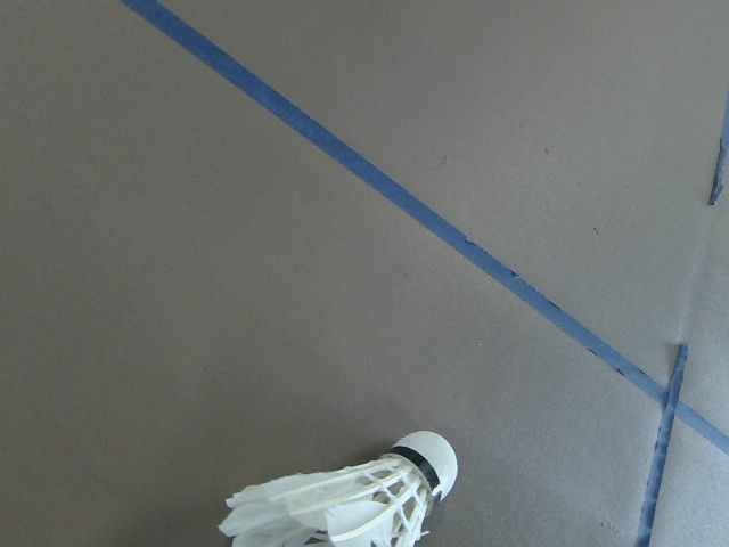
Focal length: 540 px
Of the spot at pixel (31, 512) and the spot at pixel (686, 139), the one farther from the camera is the spot at pixel (686, 139).
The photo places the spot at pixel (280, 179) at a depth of 229 mm.
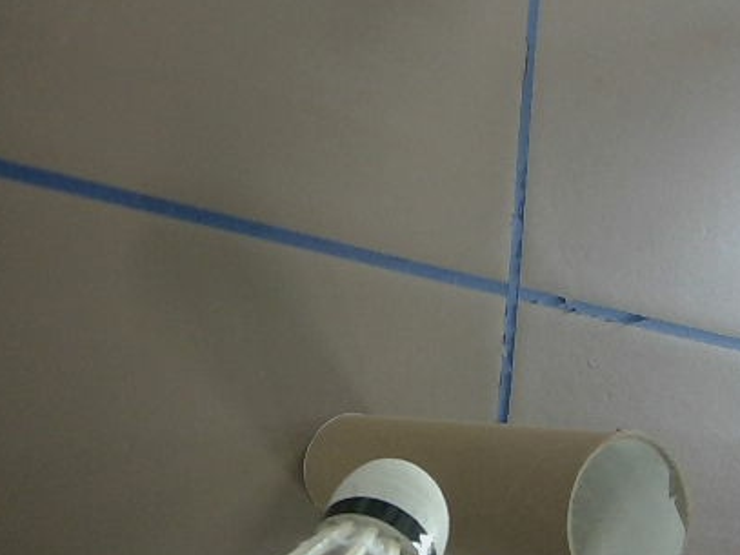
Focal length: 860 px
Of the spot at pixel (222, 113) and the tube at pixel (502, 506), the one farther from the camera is the spot at pixel (222, 113).
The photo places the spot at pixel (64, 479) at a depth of 451 mm.
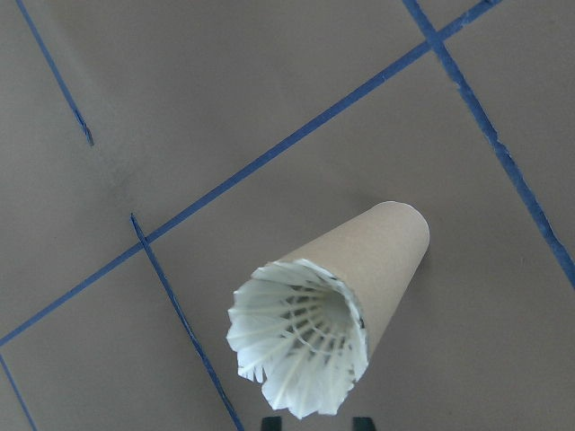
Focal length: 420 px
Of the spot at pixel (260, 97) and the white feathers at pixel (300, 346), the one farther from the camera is the spot at pixel (260, 97).
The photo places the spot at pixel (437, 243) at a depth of 387 mm.
